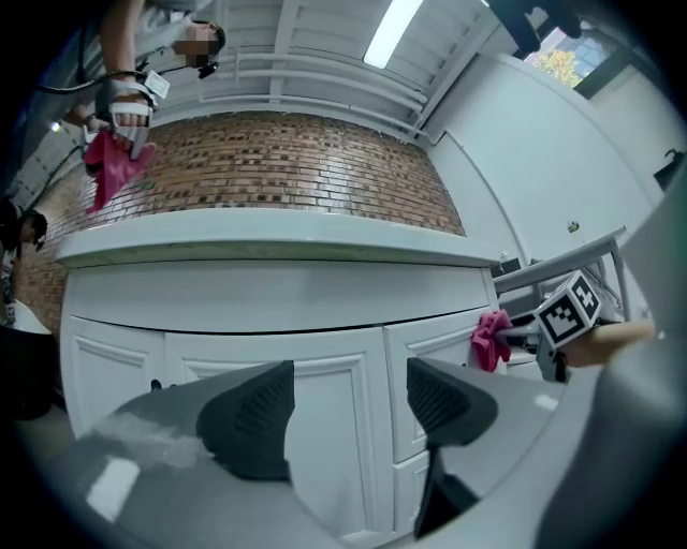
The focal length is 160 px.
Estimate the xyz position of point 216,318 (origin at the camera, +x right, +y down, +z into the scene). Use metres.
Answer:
(-0.153, 0.051, 0.157)

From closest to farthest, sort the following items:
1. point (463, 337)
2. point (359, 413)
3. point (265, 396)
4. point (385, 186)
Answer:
point (265, 396), point (359, 413), point (463, 337), point (385, 186)

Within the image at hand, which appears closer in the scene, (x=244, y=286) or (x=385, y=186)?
(x=244, y=286)

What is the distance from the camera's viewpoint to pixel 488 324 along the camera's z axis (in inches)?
9.69

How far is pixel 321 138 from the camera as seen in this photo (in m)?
1.005

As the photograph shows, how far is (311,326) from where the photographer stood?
187 mm

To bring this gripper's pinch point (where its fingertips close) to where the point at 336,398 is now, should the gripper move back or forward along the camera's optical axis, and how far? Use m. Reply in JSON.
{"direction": "forward", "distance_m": 0.060}

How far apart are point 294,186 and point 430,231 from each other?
2.720 feet

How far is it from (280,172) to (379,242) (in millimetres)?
935

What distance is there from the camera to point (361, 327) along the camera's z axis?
206 millimetres

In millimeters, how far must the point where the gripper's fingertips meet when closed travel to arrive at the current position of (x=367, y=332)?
98

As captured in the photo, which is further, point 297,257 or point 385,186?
point 385,186

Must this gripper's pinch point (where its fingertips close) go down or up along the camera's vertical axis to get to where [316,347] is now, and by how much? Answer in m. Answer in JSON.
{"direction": "down", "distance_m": 0.032}

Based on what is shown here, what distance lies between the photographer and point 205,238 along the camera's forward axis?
140 millimetres

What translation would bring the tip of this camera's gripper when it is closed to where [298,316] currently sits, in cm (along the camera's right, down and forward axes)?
(-6.5, -0.4, 7.7)

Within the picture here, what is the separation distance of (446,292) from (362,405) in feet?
0.751

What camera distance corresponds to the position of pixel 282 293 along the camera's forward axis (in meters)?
0.189

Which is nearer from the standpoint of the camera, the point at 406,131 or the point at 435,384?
the point at 435,384

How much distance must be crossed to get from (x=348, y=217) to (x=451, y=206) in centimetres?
149.6

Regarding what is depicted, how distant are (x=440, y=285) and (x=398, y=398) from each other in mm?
196

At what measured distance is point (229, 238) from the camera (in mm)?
149

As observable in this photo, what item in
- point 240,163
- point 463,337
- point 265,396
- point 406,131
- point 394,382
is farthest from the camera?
point 406,131

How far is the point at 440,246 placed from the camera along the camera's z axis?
0.240m

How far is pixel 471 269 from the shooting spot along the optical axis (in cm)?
30.9

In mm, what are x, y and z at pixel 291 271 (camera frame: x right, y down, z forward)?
(-70, -5, 200)

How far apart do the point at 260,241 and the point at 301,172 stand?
3.031 ft

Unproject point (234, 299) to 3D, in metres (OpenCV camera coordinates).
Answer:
(-0.134, 0.029, 0.170)
